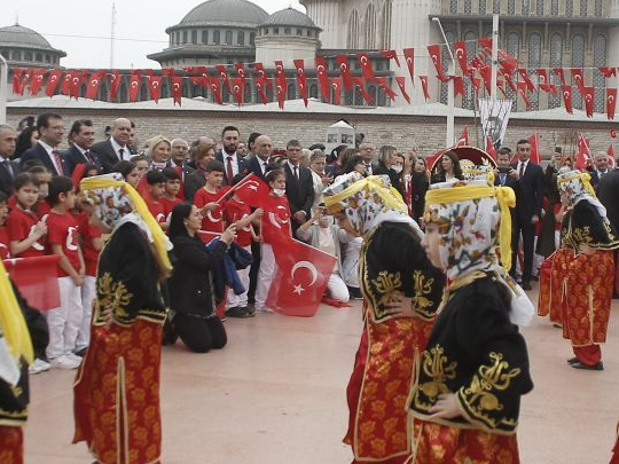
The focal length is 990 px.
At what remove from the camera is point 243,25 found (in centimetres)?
7115

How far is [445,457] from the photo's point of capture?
11.5 feet

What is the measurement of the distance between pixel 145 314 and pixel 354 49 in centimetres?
5650

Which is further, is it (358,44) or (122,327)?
(358,44)

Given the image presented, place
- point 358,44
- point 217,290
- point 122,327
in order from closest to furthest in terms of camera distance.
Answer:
1. point 122,327
2. point 217,290
3. point 358,44

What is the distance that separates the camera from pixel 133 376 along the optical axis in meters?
5.41

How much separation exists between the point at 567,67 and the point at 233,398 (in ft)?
162

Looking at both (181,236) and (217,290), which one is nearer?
(181,236)

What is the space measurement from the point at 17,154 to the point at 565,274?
6.13 m

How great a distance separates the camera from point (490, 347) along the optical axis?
139 inches

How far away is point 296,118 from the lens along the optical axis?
3578cm

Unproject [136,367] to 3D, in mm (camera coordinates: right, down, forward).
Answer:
(-938, 740, 5428)

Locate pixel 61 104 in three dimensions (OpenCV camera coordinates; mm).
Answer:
(-9423, -4829, 38505)

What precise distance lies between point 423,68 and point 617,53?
438 inches

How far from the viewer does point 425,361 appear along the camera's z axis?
3722mm

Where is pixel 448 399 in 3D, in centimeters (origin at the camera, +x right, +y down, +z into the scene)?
(50, 60, 351)

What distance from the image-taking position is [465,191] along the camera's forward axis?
3753 millimetres

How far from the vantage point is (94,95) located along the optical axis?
3752cm

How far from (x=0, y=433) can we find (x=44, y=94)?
117ft

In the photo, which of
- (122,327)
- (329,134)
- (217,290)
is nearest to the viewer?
(122,327)

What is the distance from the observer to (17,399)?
3.62 m

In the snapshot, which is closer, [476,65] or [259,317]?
[259,317]

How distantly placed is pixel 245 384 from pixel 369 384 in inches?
122
